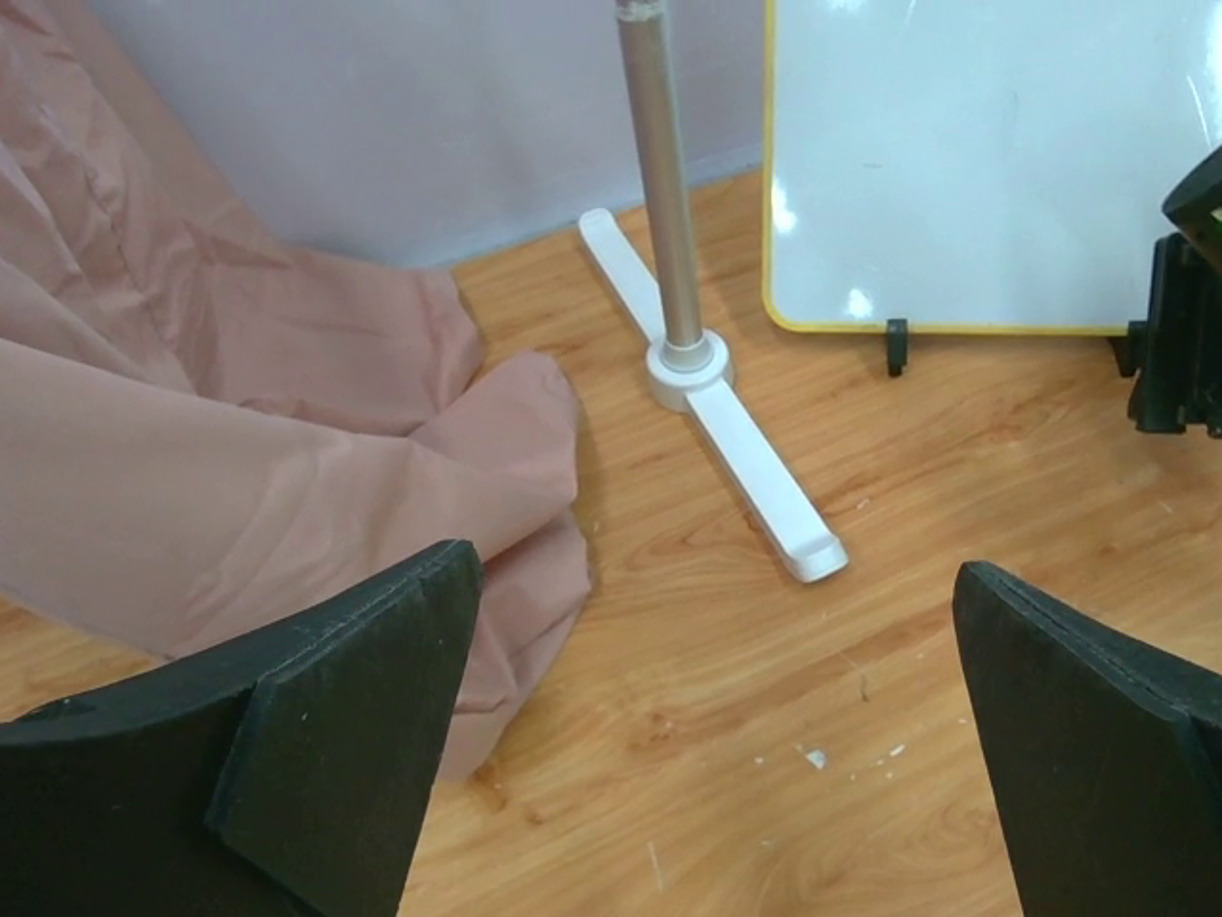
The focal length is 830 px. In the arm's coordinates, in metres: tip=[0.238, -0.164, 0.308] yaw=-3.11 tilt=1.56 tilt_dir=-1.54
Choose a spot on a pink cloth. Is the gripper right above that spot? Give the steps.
Pink cloth: at (199, 425)
Spot straight below the gripper: (763, 915)
Offset right in the image ~ -0.144 m
Offset up in the image ~ 0.068 m
Image right, in the arm's axes = (cos(yaw), sin(yaw)) = (cos(-3.11), sin(-3.11)) = (-1.000, -0.032)
Image up, in the arm's axes = (-sin(yaw), cos(yaw)) = (0.032, -1.000)
Move = offset right * image right + offset up * image up = -0.144 * (-1.000, -0.032) + 0.068 * (0.032, -1.000) = (0.146, -0.063) m
New position = tip + move = (0.238, -0.164) + (0.146, -0.063) = (0.384, -0.227) m
Length of the move = sqrt(0.146**2 + (-0.063)**2) = 0.159 m
Lined up (within 0.02 m)? 0.159 >= 0.02, so no
